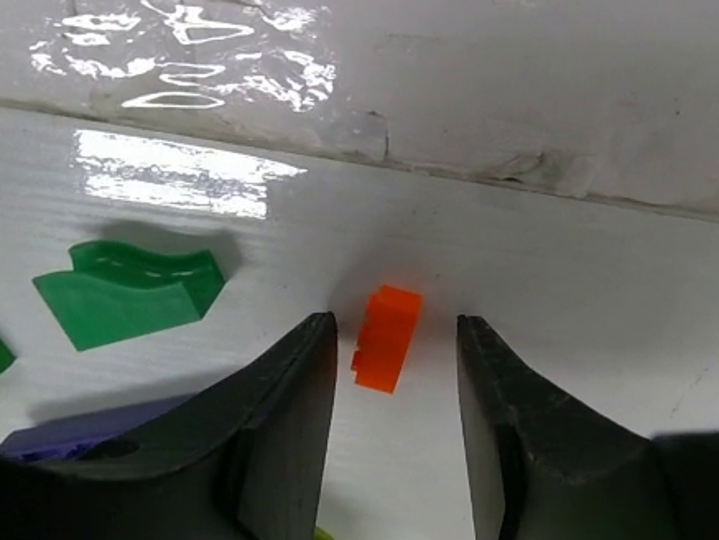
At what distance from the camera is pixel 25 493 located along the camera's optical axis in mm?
41

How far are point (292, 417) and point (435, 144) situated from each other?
0.060 meters

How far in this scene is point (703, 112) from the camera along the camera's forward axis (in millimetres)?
116

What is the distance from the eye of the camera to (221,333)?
158 mm

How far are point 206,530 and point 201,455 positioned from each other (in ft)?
0.035

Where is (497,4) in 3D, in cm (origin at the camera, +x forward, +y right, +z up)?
(11.2, 2.5, 4.8)

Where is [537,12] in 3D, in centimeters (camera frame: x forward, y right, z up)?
(11.2, 3.2, 4.6)

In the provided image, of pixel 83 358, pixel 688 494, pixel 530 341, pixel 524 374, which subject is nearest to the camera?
pixel 688 494

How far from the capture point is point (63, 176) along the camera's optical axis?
14.4 centimetres

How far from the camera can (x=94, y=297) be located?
14.1cm

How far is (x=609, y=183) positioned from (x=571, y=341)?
0.039 metres

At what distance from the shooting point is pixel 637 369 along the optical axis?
0.480ft

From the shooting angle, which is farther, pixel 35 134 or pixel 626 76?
pixel 35 134

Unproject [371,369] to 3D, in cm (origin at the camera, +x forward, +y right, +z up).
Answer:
(15.1, 0.3, -2.3)

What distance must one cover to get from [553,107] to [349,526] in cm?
12.8

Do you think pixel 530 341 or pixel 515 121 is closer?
pixel 515 121

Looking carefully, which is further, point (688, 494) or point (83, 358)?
point (83, 358)

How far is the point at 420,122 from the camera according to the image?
12.6 cm

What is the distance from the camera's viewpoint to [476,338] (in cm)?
12.4

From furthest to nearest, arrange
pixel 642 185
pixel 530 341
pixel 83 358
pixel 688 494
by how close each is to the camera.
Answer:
pixel 83 358
pixel 530 341
pixel 642 185
pixel 688 494

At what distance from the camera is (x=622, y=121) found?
0.119m

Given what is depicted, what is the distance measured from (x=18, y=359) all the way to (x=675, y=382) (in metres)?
0.163

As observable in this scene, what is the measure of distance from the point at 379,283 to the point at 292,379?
46mm
